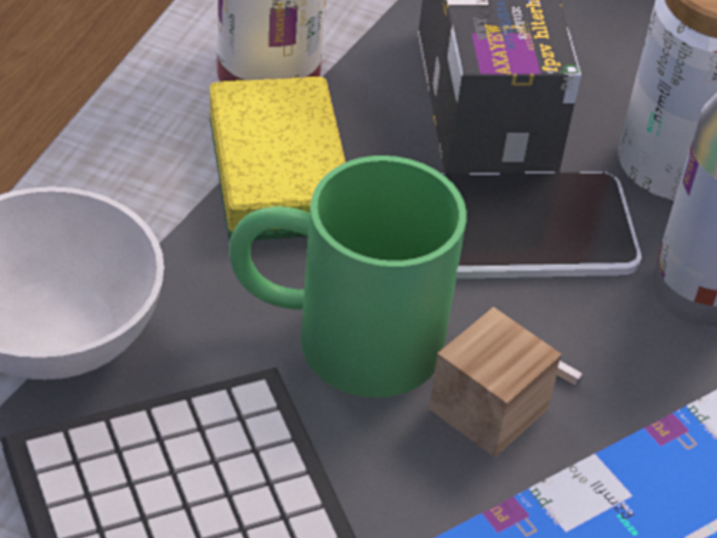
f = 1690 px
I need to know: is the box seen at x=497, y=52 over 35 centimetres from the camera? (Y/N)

Y

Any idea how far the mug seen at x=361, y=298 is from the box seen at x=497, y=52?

Straight line: 18.3 centimetres.

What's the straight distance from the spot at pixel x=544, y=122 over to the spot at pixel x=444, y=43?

Around 7.0 centimetres, point to point.

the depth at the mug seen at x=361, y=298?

I'd say 74.7 centimetres.

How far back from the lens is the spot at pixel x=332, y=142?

Maybe 87.7 centimetres.

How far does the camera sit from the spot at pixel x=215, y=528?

The camera is 71.8 centimetres from the spot at pixel x=215, y=528.

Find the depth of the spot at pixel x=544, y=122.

The depth is 87.7 centimetres.

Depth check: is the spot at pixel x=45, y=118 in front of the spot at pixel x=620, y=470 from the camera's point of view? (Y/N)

N

